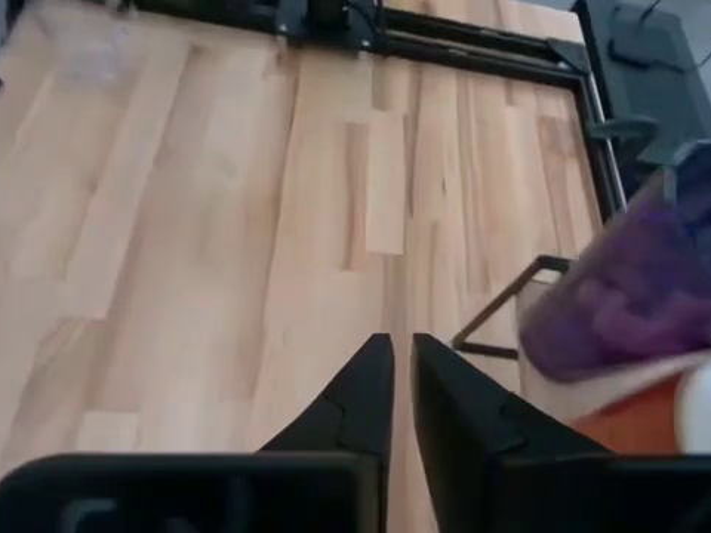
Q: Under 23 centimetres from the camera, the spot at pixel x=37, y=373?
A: No
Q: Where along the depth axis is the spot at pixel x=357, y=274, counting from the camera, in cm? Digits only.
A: 49.6
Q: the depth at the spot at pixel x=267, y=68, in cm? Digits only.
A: 60.6
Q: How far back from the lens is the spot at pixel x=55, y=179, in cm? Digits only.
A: 48.6
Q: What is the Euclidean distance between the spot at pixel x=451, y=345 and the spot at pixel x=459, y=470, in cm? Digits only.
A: 41.4
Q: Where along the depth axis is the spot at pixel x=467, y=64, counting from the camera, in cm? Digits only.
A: 66.5
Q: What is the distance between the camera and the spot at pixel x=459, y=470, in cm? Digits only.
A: 7.5
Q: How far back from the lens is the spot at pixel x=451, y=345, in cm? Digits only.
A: 47.9
